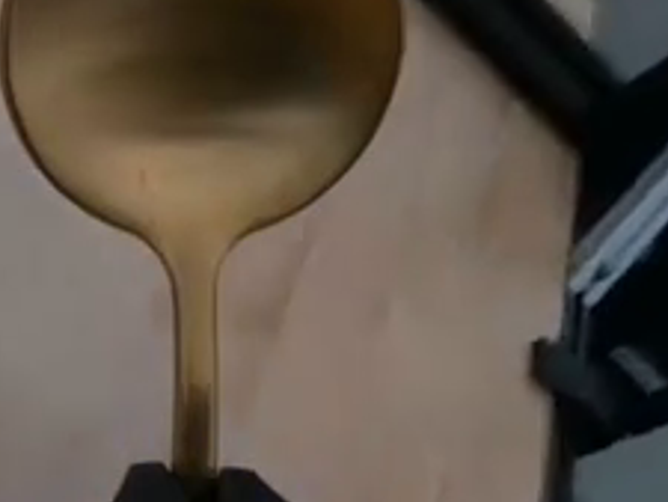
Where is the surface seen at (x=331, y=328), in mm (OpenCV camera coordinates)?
(-2, 31, 386)

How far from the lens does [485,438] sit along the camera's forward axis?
0.426 m

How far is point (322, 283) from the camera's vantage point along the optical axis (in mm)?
394

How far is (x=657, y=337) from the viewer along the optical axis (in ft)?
2.210

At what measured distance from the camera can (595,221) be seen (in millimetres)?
565

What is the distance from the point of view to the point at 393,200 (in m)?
0.457

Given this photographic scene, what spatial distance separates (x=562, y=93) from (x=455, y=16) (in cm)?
7.7

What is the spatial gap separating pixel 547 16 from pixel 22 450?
0.451 m

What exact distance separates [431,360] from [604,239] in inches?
6.42

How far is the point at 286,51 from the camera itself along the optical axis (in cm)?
11.1

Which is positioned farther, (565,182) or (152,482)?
(565,182)

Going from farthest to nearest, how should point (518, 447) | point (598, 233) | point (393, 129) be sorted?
point (598, 233) > point (393, 129) > point (518, 447)

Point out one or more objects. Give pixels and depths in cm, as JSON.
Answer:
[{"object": "gold spoon", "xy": [200, 54], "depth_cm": 10.9}]

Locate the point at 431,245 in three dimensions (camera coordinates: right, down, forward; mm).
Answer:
(42, -2, 462)

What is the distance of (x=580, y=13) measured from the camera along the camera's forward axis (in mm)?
662

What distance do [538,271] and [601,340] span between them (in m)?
0.052

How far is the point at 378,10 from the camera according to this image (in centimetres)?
11.3

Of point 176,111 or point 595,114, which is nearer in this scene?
point 176,111
